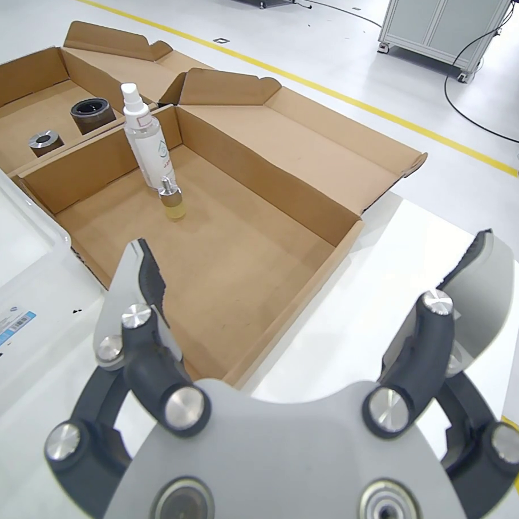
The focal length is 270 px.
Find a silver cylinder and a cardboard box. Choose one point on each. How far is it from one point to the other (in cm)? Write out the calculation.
Silver cylinder: at (46, 141), depth ~ 34.7 cm
Cardboard box: at (276, 177), depth ~ 35.4 cm
Gap in the image plane ~ 31.1 cm
Depth gap = 35.4 - 34.7 = 0.7 cm
Total distance = sqrt(gap in the image plane**2 + depth gap**2) = sqrt(31.1**2 + 0.7**2) = 31.1 cm
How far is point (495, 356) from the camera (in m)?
0.28
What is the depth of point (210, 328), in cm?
27.5
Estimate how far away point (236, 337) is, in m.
0.27
